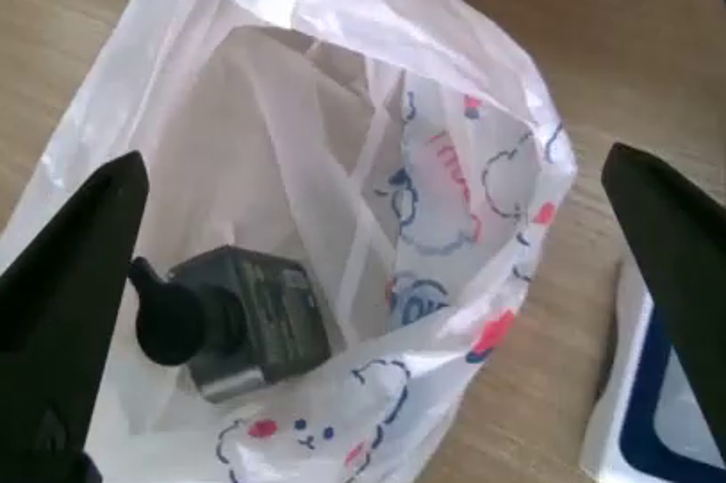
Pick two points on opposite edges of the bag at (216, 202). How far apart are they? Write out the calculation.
Actual span: about 24.4 cm
Edges: (66, 114), (486, 360)
Span in the image = sqrt((486 - 66)^2 + (360 - 114)^2) = 487 px
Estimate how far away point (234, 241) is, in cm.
34.9
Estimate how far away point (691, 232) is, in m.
0.091
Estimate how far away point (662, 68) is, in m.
0.310
